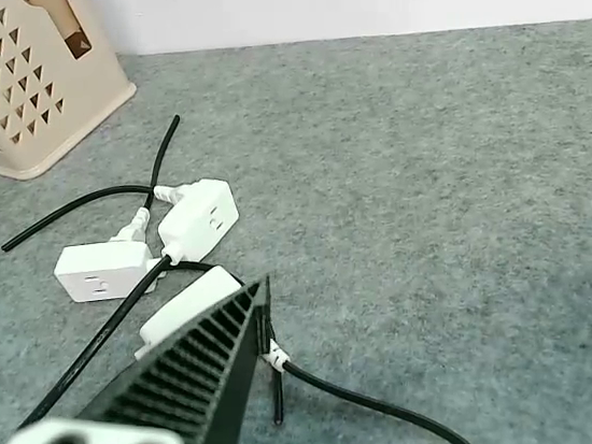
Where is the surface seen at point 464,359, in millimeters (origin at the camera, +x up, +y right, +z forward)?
(-57, 70, 205)

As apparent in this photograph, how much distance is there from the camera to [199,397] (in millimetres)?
90

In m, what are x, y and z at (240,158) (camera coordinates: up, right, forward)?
(0.045, -0.040, 0.346)

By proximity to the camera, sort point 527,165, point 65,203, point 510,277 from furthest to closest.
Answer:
1. point 65,203
2. point 527,165
3. point 510,277

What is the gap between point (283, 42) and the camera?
18.32 inches

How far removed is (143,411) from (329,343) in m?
0.147

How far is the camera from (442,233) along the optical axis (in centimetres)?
25.5

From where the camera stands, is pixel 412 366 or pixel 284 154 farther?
pixel 284 154

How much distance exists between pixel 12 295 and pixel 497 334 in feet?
0.899

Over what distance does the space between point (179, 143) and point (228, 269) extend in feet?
0.483

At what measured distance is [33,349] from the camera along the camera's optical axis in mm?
263

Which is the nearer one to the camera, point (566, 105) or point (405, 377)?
point (405, 377)

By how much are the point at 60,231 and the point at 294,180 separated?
164 mm

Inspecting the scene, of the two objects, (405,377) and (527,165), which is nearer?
(405,377)

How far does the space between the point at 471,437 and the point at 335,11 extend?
0.364m

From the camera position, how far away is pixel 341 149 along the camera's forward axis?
0.326 m

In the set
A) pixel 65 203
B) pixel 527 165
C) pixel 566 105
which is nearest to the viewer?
pixel 527 165

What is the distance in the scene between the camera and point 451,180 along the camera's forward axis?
28.1 cm

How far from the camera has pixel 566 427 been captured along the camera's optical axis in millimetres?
178

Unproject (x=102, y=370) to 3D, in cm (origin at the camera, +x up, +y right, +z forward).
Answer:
(-7.4, -9.7, 24.4)

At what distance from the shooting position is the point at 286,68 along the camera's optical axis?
428 mm

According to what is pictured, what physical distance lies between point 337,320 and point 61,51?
1.037 feet

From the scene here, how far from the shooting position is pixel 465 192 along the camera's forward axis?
0.890 ft
